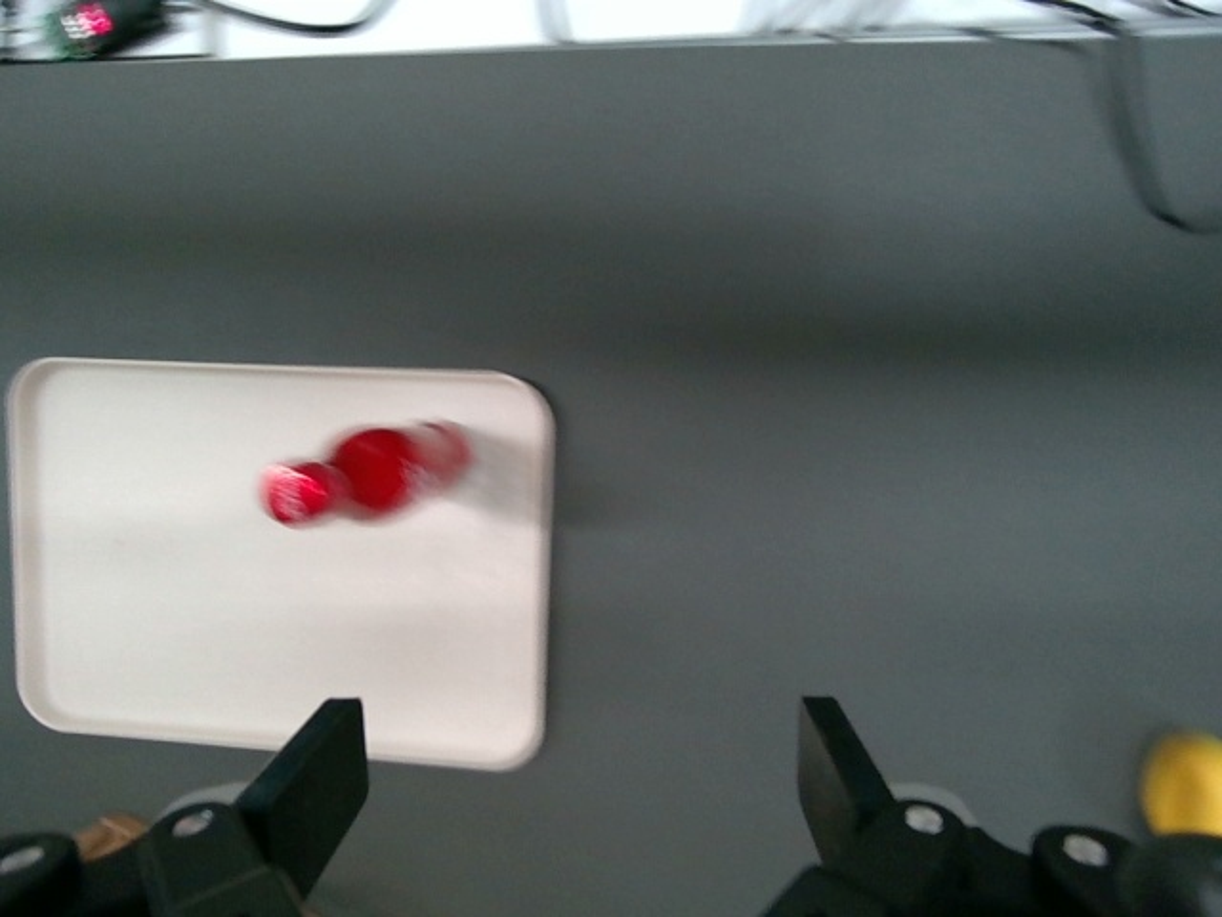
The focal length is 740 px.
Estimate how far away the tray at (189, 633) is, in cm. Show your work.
True size ~ 38.9 cm
Edge pixels: (15, 556), (549, 573)
Apparent size = sqrt((549 - 15)**2 + (573 - 556)**2) = 534 px
Distance from the camera = focal length * true size / apparent size = 740 * 38.9 / 534 = 53.9 cm
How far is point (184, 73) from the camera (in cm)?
48.9
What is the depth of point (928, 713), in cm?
48.5
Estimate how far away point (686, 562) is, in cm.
49.2
